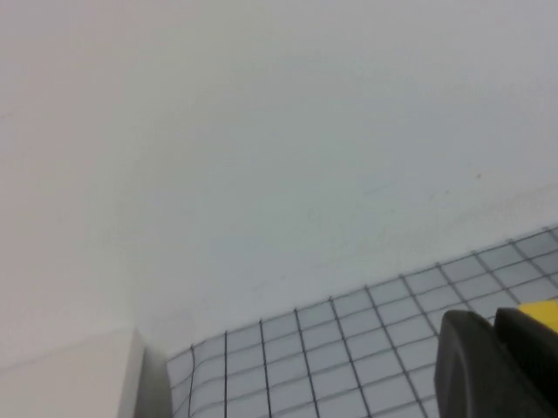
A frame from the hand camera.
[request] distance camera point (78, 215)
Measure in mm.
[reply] Around 695 mm
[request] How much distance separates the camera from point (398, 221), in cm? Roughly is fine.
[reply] Around 76 cm
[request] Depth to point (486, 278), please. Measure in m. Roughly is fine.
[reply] Around 0.74 m
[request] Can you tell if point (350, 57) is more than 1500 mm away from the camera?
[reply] No
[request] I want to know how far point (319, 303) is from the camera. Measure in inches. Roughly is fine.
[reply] Around 32 in
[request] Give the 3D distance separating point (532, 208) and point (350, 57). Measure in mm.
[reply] Around 363 mm
